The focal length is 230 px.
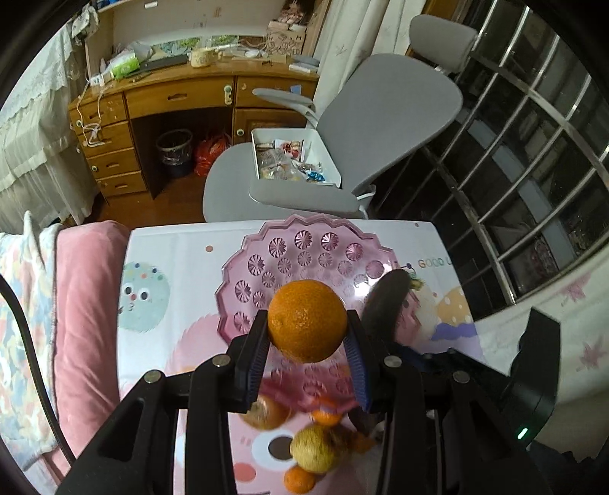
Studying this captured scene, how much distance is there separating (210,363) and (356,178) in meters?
0.581

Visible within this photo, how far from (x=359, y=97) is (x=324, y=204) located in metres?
0.441

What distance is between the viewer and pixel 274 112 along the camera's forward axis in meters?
0.875

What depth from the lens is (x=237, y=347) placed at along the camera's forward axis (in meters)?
0.090

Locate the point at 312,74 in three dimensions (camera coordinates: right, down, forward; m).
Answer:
(0.040, -0.776, 0.767)

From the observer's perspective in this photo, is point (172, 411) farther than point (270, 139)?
No

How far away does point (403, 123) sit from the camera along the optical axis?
1.470 ft

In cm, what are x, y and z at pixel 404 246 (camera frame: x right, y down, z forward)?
(21.3, -2.5, 46.1)

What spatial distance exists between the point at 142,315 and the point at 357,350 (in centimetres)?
33.4

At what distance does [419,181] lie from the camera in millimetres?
702

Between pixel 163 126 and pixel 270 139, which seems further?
pixel 163 126

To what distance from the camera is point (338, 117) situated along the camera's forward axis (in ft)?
2.209

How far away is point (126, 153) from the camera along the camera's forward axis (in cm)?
82.1

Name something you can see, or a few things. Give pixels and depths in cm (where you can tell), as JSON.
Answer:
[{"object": "reddish apple", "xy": [266, 413], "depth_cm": 22.0}, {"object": "grey office chair", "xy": [361, 125], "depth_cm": 57.6}, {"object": "pink cartoon cloth", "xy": [167, 304], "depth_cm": 30.5}, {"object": "pink cushion", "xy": [83, 304]}, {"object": "pink glass bowl", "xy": [300, 251]}, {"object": "wooden desk", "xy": [171, 110], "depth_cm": 73.4}]

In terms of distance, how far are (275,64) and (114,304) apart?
1103mm

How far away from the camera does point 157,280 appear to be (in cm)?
31.9

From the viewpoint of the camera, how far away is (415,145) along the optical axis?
1.362 feet

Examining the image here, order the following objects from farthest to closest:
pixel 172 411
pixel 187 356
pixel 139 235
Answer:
pixel 139 235 > pixel 187 356 > pixel 172 411
